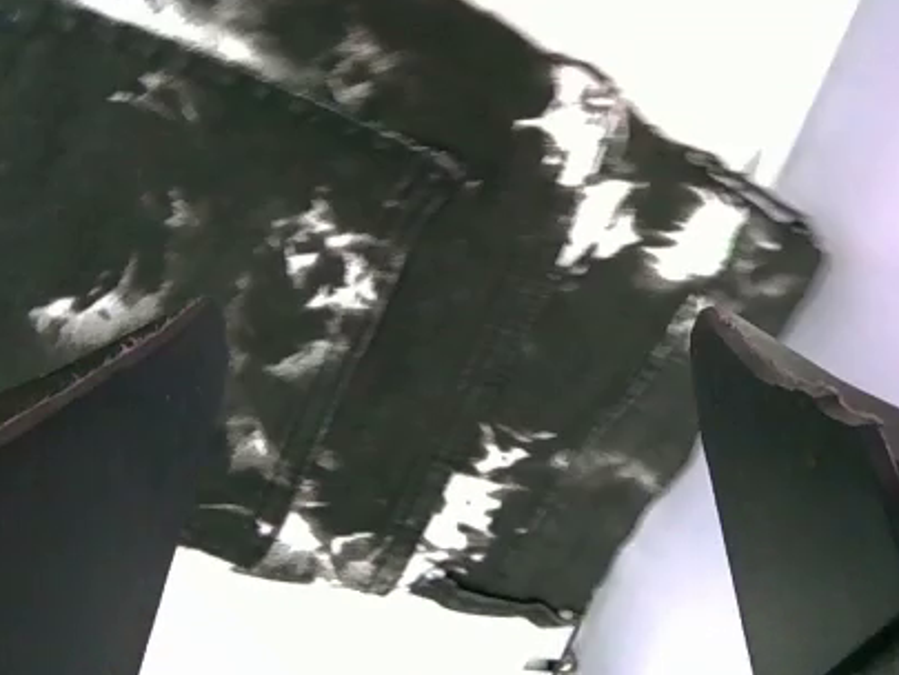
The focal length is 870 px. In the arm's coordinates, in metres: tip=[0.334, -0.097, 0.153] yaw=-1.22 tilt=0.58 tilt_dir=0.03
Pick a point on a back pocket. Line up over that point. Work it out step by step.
Back pocket: at (116, 240)
Going straight down, the gripper lands at: (393, 161)
Error right in the picture ≈ -0.079 m
Error up in the picture ≈ -0.020 m
Picture right, in the arm's axes = (cos(yaw), sin(yaw)) = (cos(-1.22), sin(-1.22)) = (0.344, -0.939)
Picture up, in the arm's axes = (-sin(yaw), cos(yaw)) = (0.939, 0.344)
Move = error right · picture right + error up · picture up = -0.079 · (0.344, -0.939) + (-0.020) · (0.939, 0.344) = (-0.046, 0.067) m
Target = tip + move = (0.334, -0.097) + (-0.046, 0.067) = (0.288, -0.030) m
Length of the move = √((-0.046)² + 0.067²) = 0.081 m
Lined up before moving (within 0.02 m)? 0.081 ≥ 0.02, so no
